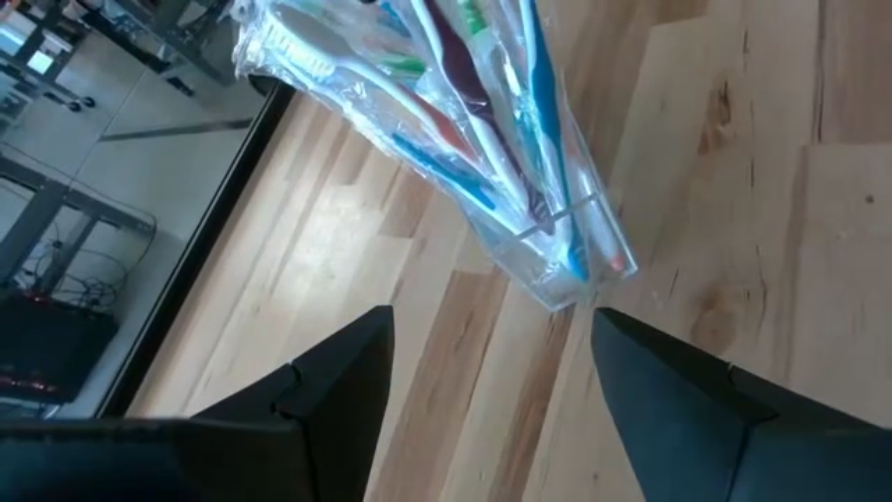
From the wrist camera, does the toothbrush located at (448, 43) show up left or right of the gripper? Left
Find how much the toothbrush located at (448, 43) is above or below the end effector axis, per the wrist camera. Up: 0.073 meters
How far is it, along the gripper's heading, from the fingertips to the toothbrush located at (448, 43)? Around 0.094 meters
